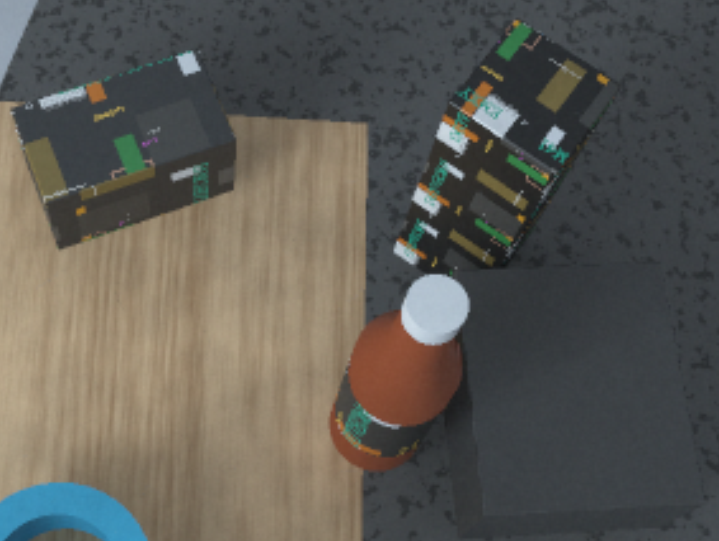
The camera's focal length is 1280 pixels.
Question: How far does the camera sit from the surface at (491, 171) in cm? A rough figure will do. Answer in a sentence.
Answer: Relative to the camera, the surface at (491, 171) sits at a depth of 71 centimetres.

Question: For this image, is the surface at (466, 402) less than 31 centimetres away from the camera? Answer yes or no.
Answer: no

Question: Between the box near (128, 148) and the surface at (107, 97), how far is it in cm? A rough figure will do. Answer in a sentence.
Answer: As the crow flies, the surface at (107, 97) to the box near (128, 148) is 4 centimetres.

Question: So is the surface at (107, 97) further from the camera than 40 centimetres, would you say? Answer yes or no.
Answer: yes

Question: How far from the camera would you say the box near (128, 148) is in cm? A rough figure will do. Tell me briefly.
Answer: The box near (128, 148) sits 79 centimetres from the camera.

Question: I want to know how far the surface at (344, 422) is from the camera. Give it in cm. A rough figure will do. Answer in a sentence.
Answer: The estimated depth of the surface at (344, 422) from the camera is 76 centimetres.

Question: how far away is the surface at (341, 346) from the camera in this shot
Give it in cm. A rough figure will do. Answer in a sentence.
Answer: The distance between the camera and the surface at (341, 346) comes out to 84 centimetres.

